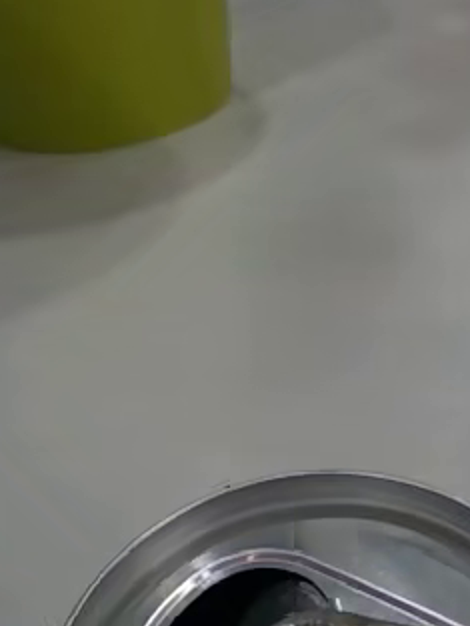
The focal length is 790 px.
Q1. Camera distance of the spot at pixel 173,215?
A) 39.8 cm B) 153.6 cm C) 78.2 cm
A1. A) 39.8 cm

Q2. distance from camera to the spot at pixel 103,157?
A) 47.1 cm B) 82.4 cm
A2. A) 47.1 cm

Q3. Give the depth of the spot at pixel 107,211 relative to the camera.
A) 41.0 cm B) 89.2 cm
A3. A) 41.0 cm

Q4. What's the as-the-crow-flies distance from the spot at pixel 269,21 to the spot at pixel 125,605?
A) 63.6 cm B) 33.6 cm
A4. A) 63.6 cm

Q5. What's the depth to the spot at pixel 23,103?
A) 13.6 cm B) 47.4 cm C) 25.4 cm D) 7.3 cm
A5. B) 47.4 cm

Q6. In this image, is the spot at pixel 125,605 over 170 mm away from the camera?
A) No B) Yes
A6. A) No

